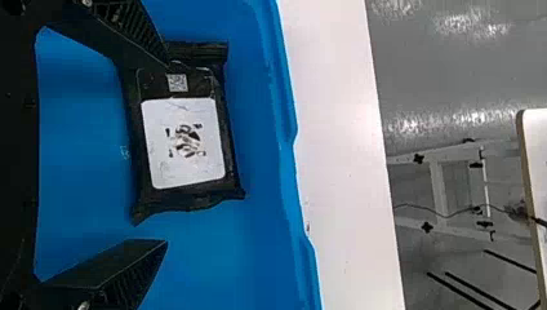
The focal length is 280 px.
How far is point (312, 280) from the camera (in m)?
0.211
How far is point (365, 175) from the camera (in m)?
0.355
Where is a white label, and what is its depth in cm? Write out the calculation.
Pixel: (181, 119)
Edges: (177, 98), (189, 184)
Size in the image = √((189 - 177)² + (184 - 98)²) = 87 px
True size ≈ 7.5 cm
Distance = focal length · true size / size in the image = 280 · 7.5 / 87 = 24.1 cm
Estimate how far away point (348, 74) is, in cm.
35.0
